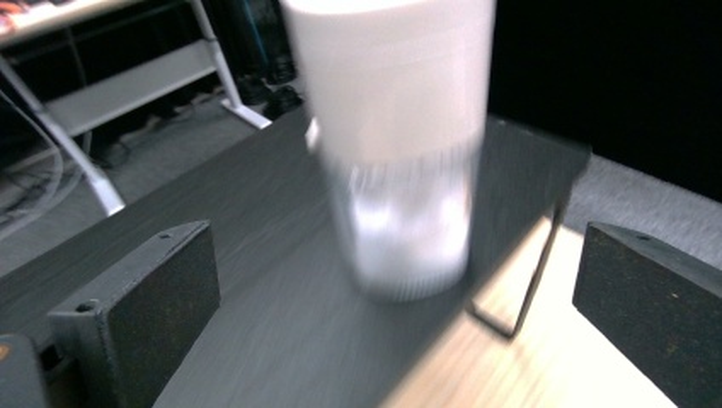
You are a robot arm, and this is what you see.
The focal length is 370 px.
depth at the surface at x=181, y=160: 1.752 metres.
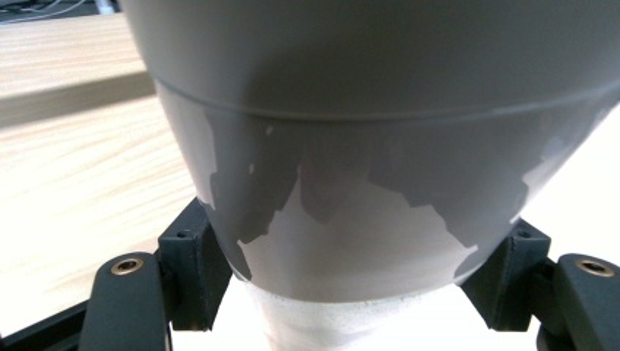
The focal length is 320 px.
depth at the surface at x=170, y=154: 0.258 metres.
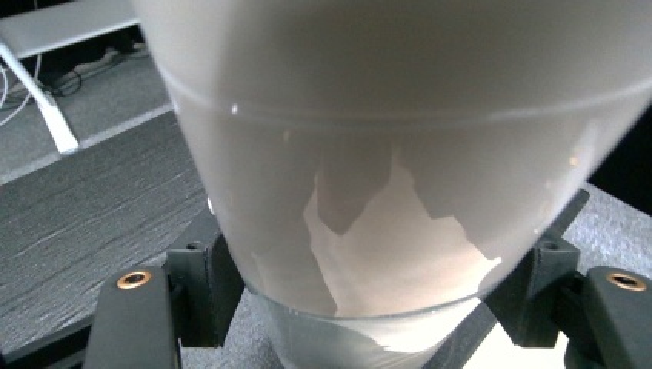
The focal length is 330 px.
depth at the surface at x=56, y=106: 1.518 metres.
